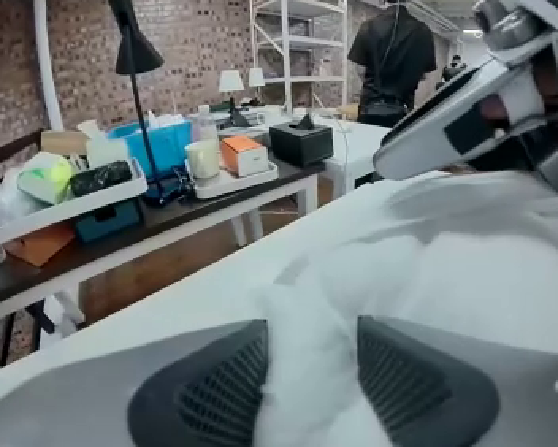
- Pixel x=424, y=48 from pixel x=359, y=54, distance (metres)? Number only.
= 0.355
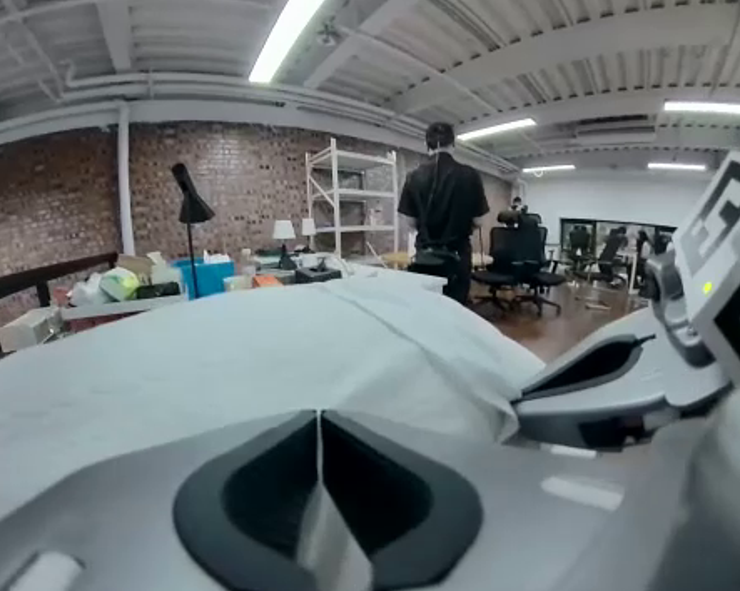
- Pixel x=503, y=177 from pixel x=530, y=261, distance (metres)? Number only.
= 3.871
